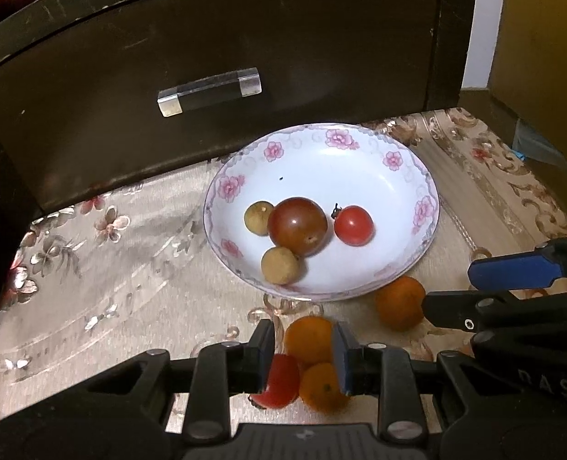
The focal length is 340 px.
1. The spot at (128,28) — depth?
8.8 in
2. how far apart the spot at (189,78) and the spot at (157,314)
7.9 in
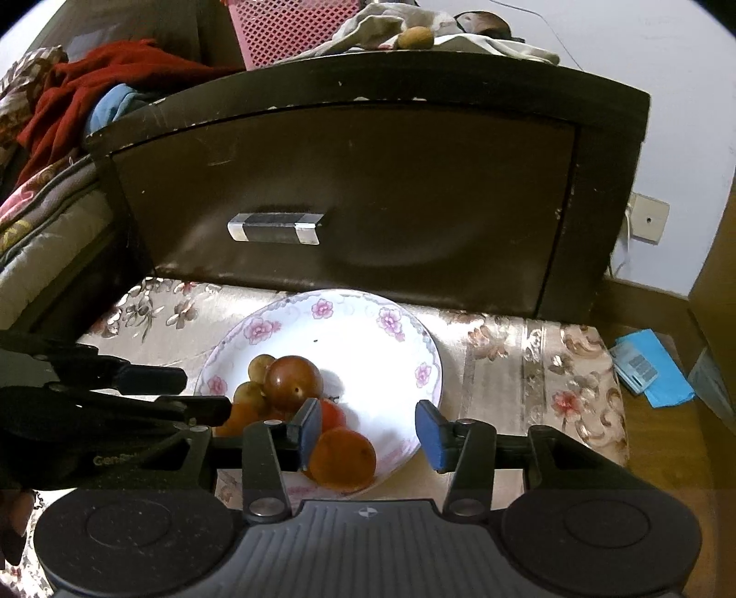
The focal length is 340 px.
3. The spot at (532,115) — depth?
6.4 in
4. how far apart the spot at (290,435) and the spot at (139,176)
14.0 in
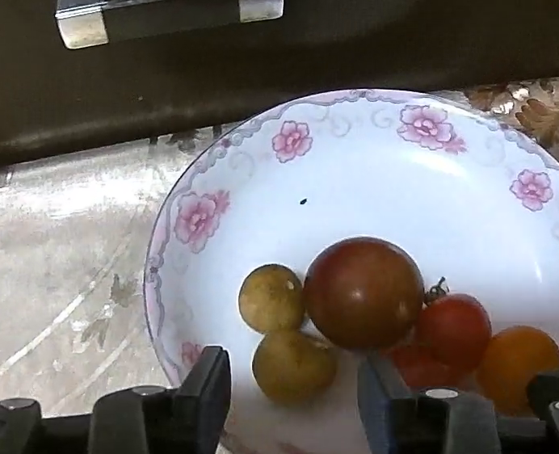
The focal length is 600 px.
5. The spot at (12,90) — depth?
9.9 in
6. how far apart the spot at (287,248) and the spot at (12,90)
5.7 in
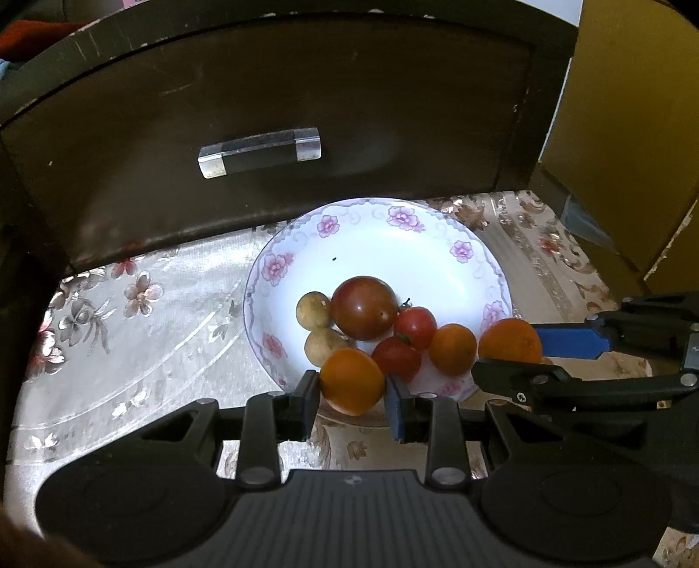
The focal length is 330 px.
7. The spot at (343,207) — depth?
10.2 in
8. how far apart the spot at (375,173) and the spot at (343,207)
1.7 in
